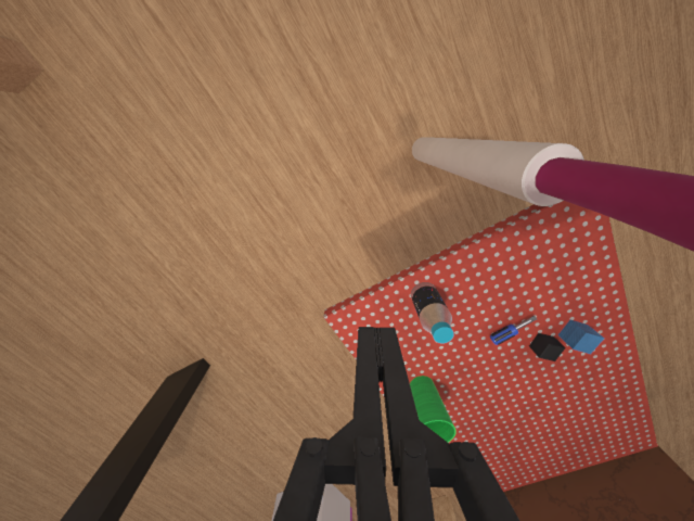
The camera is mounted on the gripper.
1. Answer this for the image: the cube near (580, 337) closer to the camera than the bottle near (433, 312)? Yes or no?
no
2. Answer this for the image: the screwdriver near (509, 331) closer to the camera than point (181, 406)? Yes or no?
yes
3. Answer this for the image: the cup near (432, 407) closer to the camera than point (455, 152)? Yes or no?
yes
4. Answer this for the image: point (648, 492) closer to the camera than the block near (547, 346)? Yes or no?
no
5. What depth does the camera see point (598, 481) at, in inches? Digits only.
28.6
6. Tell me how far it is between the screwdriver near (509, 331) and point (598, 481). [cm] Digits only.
58.7
